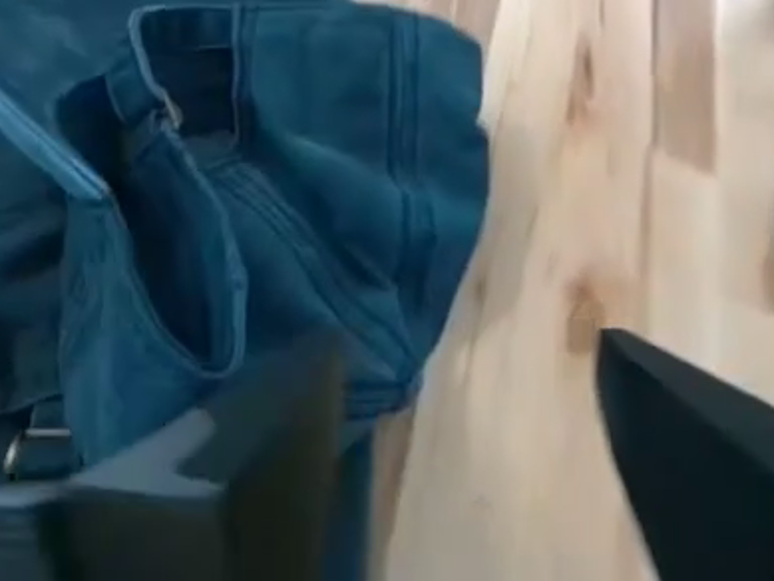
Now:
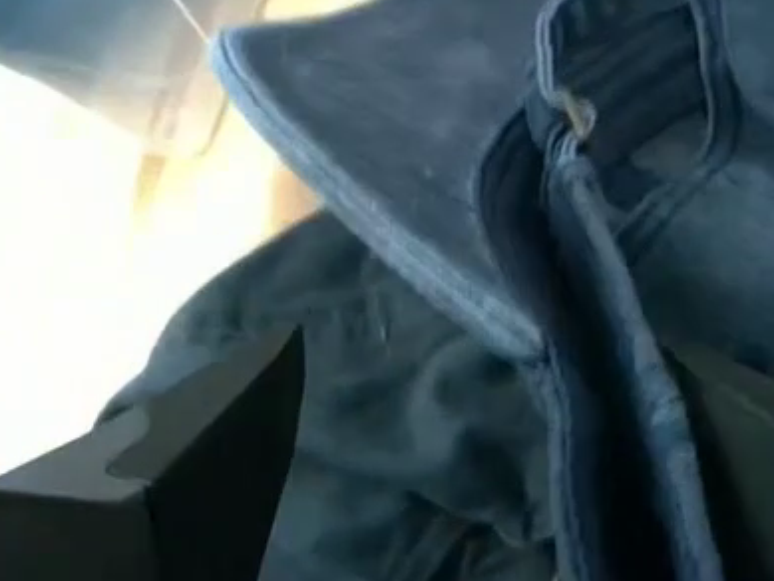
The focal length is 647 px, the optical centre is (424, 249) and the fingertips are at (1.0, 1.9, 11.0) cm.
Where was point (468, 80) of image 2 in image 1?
[54, 39]
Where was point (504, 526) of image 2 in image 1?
out of view
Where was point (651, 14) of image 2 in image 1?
[204, 48]
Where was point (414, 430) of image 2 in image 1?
out of view
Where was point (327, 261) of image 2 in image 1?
out of view
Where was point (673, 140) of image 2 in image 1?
[210, 133]
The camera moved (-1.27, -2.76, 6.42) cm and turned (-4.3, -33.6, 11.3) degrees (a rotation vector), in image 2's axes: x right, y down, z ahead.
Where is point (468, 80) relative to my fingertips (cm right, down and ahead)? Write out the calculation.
Match in image 1: (54, 39)
Lens distortion: small, but the parallax is too slight for a reliable depth
Estimated depth ≈ 16.6 cm
Right of the camera = (x − centre x) × depth / focal length = (468 − 424) × 16.6 / 647 = 1.1 cm
Down from the camera = (y − centre y) × depth / focal length = (80 − 249) × 16.6 / 647 = -4.3 cm
Offset = (right, down, depth) − fingertips = (1.1, -4.3, 16.6) − (1.0, 1.9, 11.0) = (0.1, -6.2, 5.6) cm
Would closing now pinch that exact spot? no
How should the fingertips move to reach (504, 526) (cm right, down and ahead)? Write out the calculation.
Match in image 1: out of view, so can't triangulate
Estimated depth ≈ 14.6 cm
Right of the camera = (x − centre x) × depth / focal length = (504 − 424) × 14.6 / 647 = 1.8 cm
Down from the camera = (y − centre y) × depth / focal length = (526 − 249) × 14.6 / 647 = 6.3 cm
Offset = (right, down, depth) − fingertips = (1.8, 6.3, 14.6) − (1.0, 1.9, 11.0) = (0.8, 4.4, 3.6) cm
Would closing now pinch that exact spot? no
